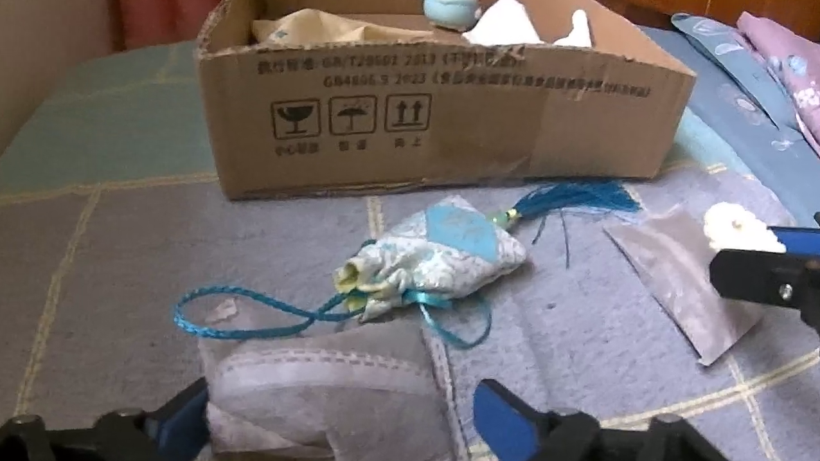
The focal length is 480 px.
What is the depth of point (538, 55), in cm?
18.2
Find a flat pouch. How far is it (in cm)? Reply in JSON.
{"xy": [675, 278], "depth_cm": 17.8}
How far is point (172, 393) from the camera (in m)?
0.159
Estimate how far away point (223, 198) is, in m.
0.228
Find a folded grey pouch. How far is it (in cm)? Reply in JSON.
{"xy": [335, 407], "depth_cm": 12.7}
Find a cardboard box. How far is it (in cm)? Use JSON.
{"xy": [482, 123], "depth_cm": 20.7}
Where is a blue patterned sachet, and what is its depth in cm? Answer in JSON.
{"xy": [444, 252], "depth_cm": 17.5}
